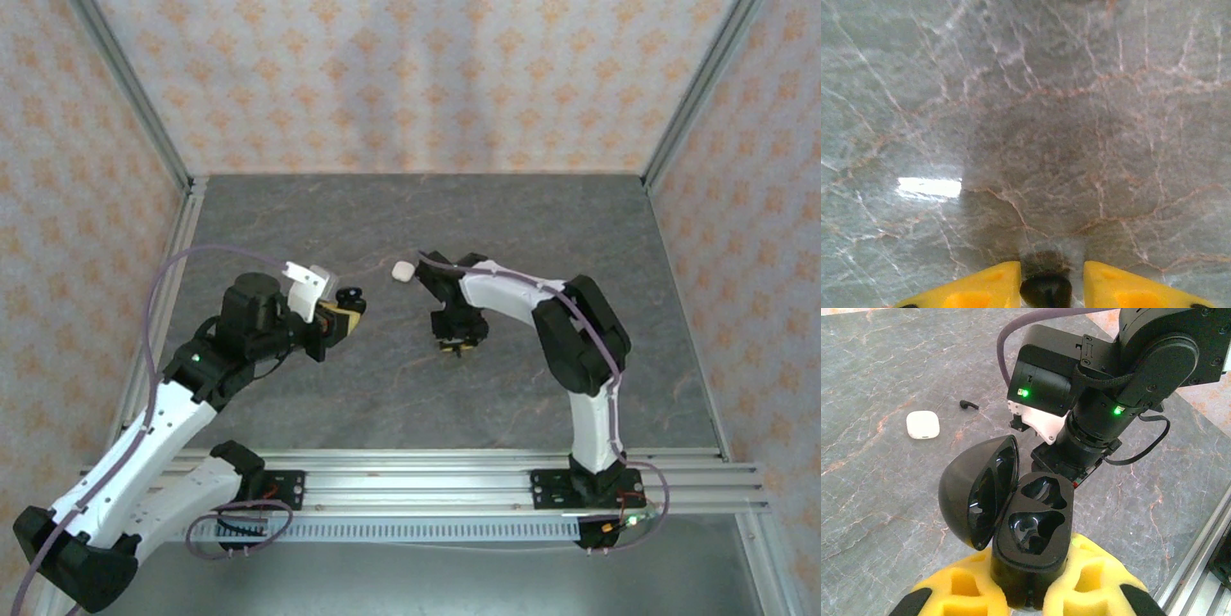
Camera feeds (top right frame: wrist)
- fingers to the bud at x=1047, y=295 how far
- 0.008 m
